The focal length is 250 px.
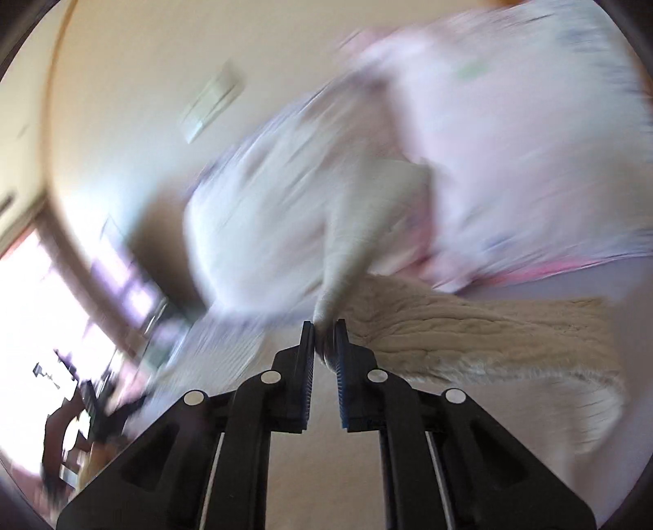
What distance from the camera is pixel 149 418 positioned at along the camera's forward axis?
1.258ft

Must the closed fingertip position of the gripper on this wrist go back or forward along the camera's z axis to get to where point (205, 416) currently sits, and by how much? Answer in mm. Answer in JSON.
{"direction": "back", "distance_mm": 72}

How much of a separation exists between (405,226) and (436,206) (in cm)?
5.0

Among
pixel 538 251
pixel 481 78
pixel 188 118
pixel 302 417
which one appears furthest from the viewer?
pixel 188 118

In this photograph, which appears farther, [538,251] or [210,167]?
[210,167]

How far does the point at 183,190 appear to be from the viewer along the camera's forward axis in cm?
65.2

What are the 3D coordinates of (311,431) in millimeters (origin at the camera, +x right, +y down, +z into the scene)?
(-16, 189, 245)

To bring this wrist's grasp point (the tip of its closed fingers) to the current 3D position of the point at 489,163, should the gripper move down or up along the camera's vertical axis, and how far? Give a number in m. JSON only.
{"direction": "up", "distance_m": 0.148}

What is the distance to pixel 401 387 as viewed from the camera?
0.220 feet

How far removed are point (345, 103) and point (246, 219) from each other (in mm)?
246

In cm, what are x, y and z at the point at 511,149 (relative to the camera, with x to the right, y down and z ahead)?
(19.3, -12.3, 18.6)

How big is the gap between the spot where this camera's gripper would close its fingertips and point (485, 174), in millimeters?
237

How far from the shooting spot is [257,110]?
0.43m

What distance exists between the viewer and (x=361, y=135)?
29.9 cm

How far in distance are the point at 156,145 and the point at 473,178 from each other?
0.81m

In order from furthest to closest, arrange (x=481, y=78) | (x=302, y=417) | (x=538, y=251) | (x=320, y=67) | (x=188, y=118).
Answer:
(x=188, y=118)
(x=320, y=67)
(x=538, y=251)
(x=481, y=78)
(x=302, y=417)

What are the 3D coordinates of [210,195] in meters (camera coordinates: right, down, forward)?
(-0.238, -0.150, 0.468)

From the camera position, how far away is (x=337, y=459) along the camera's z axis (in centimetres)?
20.2

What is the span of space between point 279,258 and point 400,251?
0.19 meters

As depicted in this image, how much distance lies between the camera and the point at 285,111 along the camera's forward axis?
330mm

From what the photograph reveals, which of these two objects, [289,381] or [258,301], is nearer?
[289,381]

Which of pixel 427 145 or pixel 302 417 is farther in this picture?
pixel 427 145

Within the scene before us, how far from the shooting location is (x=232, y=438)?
0.05 meters

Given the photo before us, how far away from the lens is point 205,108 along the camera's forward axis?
45.5 centimetres

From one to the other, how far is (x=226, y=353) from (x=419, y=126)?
1.699 feet

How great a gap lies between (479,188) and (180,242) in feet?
3.03

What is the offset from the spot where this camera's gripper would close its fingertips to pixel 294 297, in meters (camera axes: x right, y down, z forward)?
(-0.054, 0.015, 0.292)
